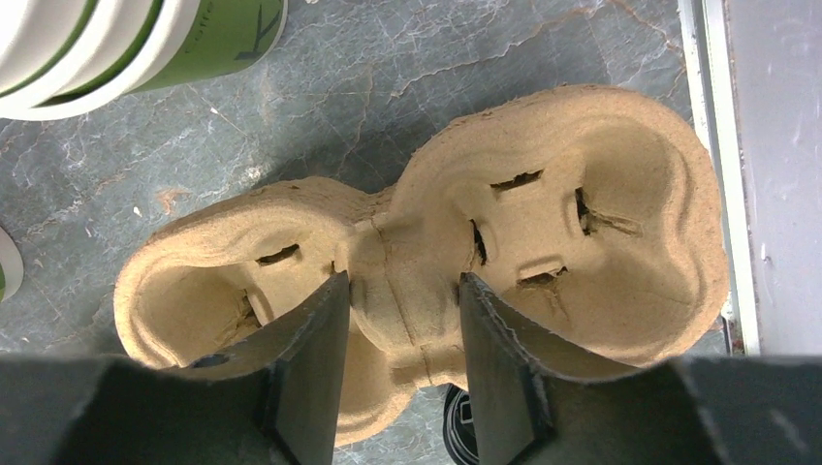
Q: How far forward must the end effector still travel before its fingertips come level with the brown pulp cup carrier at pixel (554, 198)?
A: 0.038 m
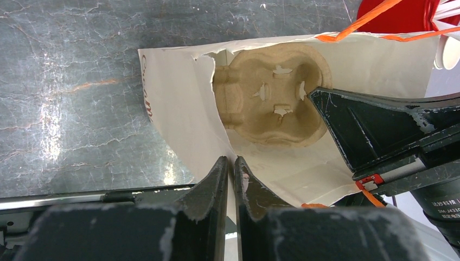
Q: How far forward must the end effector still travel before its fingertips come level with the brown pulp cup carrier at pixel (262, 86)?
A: 0.105 m
